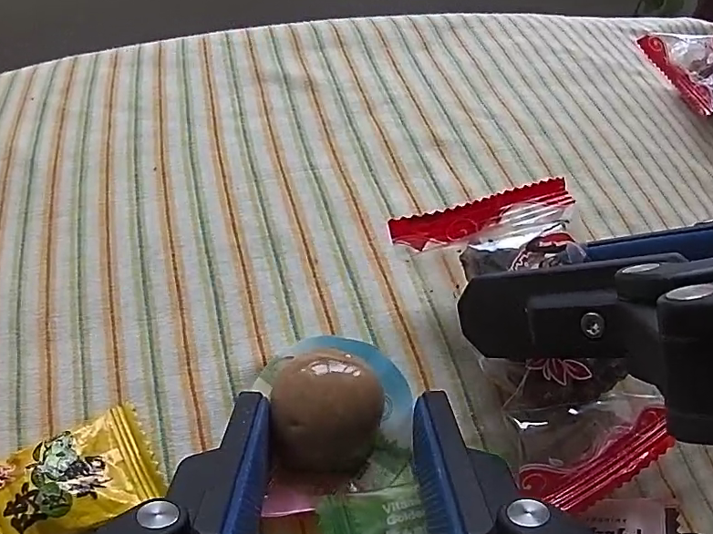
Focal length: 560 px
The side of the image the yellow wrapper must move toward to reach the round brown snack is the right.
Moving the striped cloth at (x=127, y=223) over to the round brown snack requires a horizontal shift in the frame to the right.
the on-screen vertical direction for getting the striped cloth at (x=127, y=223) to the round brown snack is down
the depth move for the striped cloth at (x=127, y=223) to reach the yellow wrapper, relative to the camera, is closer
